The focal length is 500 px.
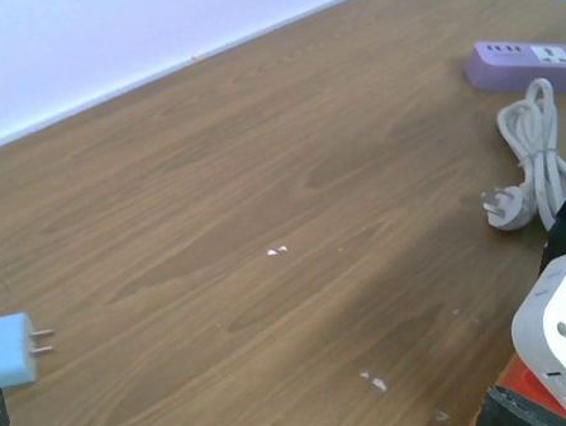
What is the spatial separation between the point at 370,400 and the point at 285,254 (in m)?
0.12

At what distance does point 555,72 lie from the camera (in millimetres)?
561

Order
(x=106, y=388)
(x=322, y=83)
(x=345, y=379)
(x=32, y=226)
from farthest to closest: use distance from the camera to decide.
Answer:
(x=322, y=83), (x=32, y=226), (x=345, y=379), (x=106, y=388)

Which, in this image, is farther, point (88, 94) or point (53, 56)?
point (88, 94)

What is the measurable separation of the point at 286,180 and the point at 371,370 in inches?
7.28

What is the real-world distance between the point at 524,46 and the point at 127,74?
43.6 cm

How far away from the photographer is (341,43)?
2.042ft

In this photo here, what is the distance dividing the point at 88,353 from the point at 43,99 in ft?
0.95

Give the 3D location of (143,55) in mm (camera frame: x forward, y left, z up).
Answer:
(543, 153, 173)

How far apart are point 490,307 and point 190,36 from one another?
0.43 metres

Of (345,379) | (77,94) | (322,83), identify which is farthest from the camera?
(322,83)

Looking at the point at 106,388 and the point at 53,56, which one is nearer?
the point at 106,388

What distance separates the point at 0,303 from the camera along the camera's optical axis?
326mm

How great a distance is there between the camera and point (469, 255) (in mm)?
396

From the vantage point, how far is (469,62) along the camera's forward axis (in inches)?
23.00

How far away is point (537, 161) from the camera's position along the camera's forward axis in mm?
447

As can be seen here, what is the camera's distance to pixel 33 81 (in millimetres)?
462

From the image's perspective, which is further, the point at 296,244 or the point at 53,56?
the point at 53,56

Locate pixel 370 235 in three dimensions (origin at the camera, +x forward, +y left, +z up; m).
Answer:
(0.402, -0.068, -0.018)

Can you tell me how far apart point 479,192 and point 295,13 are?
1.244 feet

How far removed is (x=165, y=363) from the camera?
0.31 meters

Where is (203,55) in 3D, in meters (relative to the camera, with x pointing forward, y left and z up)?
(0.597, 0.096, 0.188)

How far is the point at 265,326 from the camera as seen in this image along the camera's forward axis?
0.33 metres
